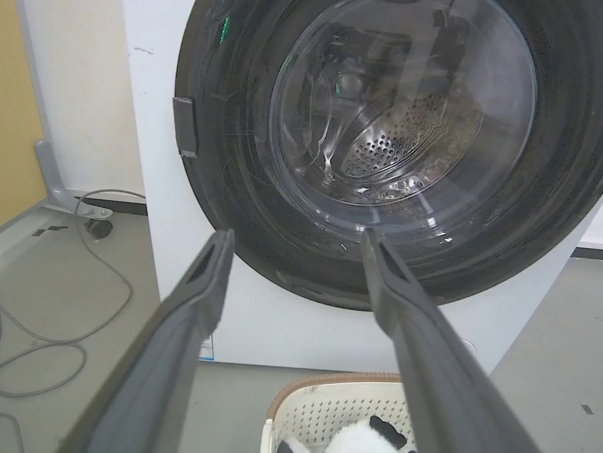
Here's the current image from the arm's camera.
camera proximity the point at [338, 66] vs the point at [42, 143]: the point at [338, 66]
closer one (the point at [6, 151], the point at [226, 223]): the point at [226, 223]
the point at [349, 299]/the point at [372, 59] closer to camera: the point at [372, 59]
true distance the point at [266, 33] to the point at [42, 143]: 35.2 inches
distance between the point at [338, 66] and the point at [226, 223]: 9.1 inches
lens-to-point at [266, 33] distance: 12.6 inches
